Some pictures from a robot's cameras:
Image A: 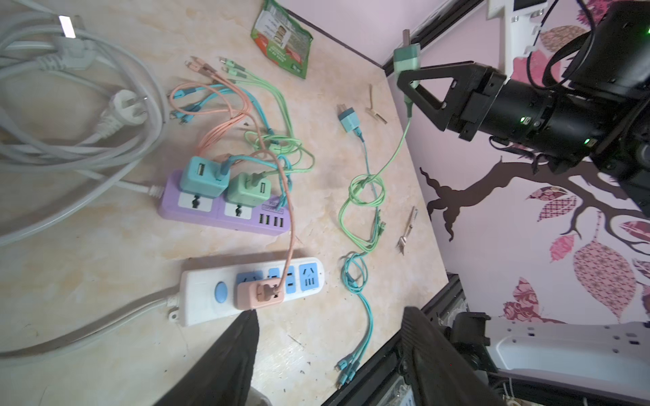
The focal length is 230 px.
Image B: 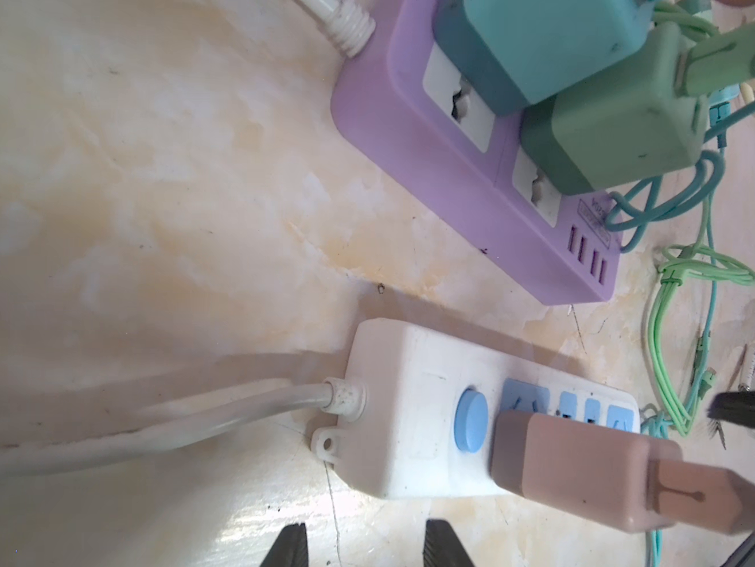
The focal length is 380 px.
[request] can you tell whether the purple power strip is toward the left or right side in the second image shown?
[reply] right
